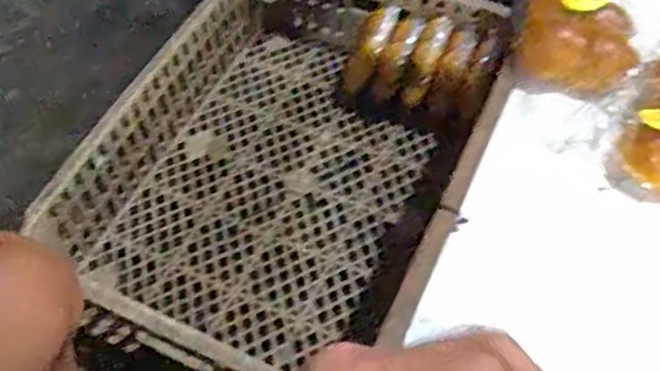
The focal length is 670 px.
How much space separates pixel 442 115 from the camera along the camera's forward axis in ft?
3.066

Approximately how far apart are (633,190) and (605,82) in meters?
0.113

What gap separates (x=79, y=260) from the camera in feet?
2.663

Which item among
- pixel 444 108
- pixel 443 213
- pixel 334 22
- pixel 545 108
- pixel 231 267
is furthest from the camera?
pixel 334 22

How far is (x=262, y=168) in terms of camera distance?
910 millimetres

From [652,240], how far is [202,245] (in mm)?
509

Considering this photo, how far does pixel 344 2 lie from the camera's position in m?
1.009

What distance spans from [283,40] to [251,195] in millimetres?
283

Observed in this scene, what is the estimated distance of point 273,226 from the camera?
2.828 feet

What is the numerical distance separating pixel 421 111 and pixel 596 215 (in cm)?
40.5

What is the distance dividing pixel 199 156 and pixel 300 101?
0.170 metres

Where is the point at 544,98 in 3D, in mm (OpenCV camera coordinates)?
(186, -76, 606)

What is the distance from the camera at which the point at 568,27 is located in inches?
24.55

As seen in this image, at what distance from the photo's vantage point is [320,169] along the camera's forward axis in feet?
3.004

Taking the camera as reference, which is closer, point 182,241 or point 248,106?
point 182,241

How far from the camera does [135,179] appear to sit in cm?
88.0

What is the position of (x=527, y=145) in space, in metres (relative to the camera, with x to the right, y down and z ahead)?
(0.164, -0.034, 0.579)

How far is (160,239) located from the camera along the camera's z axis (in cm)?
84.3

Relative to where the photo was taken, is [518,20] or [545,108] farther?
[518,20]

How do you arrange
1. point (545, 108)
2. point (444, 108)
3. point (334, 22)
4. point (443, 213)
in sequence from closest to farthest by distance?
point (443, 213)
point (545, 108)
point (444, 108)
point (334, 22)

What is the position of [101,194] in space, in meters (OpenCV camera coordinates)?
(-0.287, 0.011, 0.827)

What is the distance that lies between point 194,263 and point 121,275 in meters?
0.090

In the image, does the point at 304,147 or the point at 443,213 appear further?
the point at 304,147
